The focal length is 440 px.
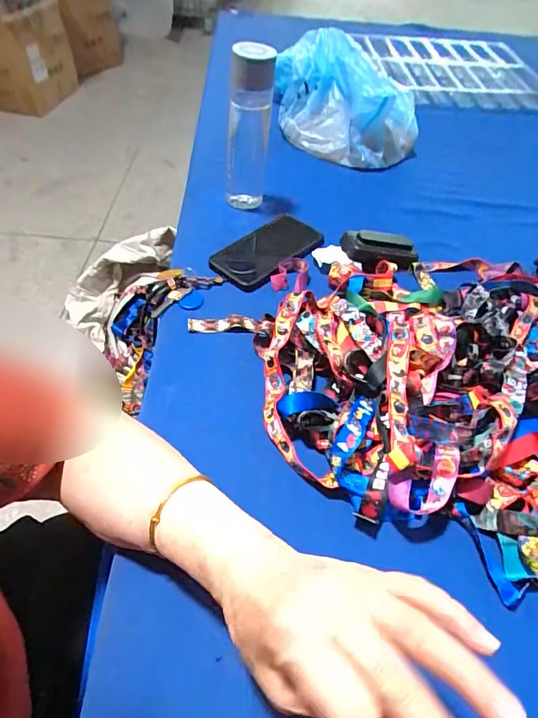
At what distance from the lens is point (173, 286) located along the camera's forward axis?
0.56 m

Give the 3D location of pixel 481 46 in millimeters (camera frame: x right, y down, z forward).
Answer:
(641, -948, 1401)

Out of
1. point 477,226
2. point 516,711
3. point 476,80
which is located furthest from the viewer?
point 476,80

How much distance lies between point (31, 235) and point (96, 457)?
1.76 meters

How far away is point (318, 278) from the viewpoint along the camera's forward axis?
23.89 inches

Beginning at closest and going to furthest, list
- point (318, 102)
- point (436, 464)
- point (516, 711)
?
point (516, 711), point (436, 464), point (318, 102)

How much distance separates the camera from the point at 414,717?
0.613ft

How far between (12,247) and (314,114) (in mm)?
1374

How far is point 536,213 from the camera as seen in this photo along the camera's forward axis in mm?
745

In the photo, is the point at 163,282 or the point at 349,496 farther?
the point at 163,282

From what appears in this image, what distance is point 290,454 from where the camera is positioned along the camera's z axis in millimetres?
415

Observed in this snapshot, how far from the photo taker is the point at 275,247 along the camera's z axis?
66.1 centimetres

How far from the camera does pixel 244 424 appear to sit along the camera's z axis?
59.9 centimetres

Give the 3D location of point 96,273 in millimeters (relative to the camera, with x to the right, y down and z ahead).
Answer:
(-439, -216, 1111)

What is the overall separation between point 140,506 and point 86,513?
0.166ft

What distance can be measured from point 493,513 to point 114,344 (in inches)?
35.53

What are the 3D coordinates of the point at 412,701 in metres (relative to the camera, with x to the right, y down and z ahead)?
(0.062, 0.149, 0.189)

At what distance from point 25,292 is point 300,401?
1.40 m

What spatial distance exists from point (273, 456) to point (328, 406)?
7.79 inches

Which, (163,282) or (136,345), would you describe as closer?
(163,282)

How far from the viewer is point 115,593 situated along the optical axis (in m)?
0.34

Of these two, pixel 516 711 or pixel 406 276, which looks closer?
pixel 516 711

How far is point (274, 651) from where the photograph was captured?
0.704ft
